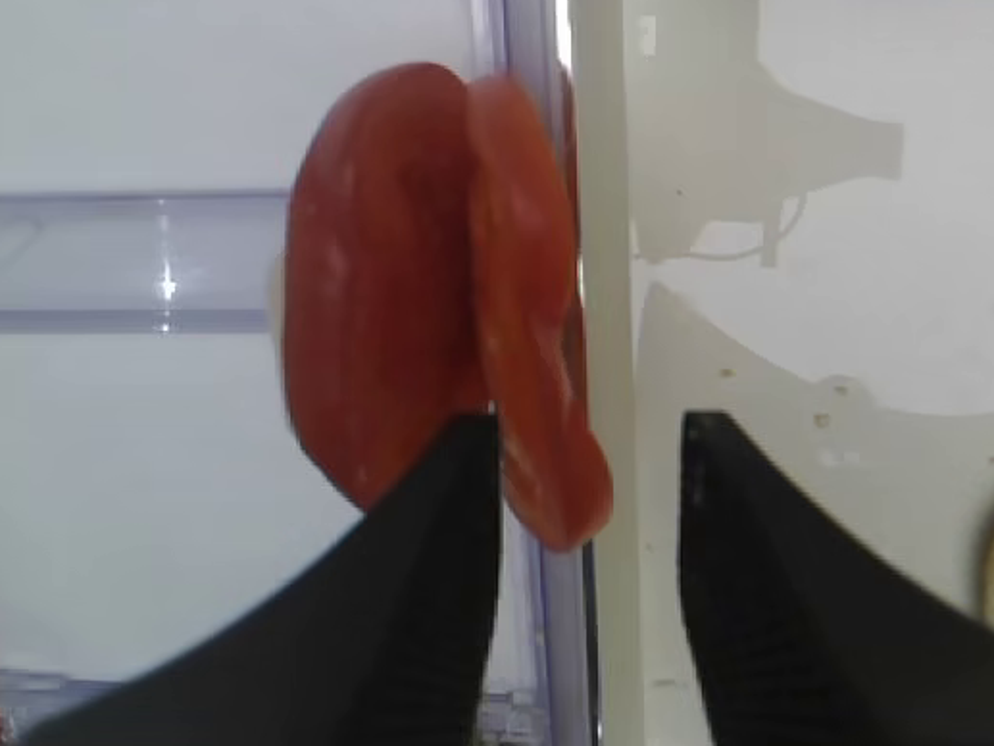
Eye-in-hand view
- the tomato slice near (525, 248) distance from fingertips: 1.7 inches
